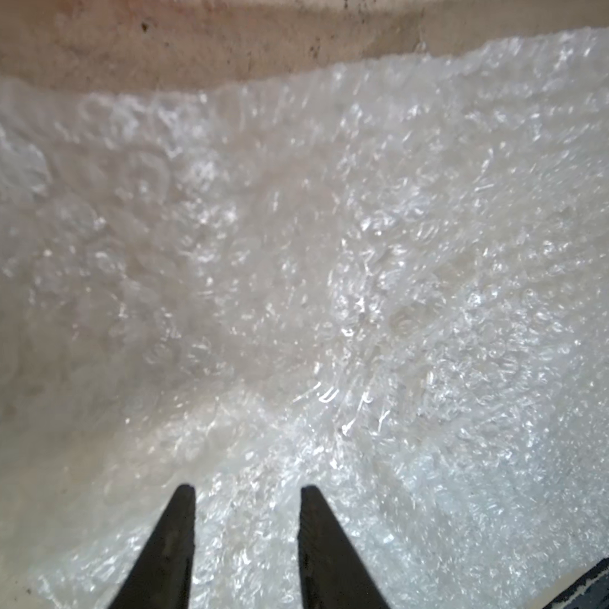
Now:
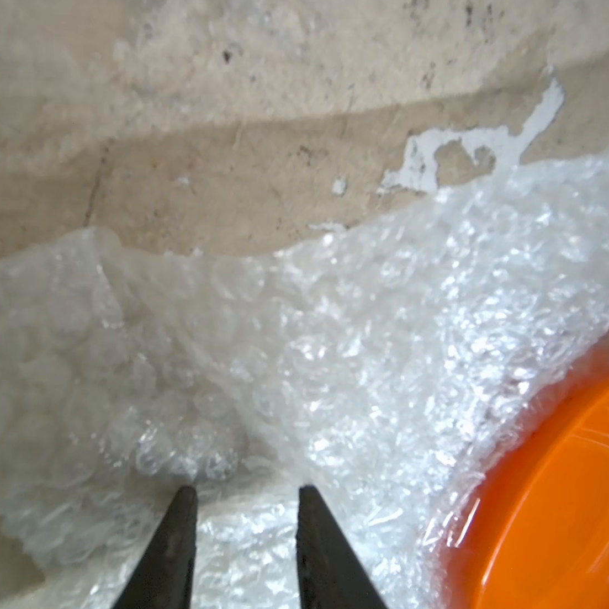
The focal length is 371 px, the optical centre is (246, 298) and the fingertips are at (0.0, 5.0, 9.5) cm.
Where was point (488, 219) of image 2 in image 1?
[373, 103]
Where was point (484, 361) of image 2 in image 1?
[370, 240]
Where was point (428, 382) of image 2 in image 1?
[328, 256]
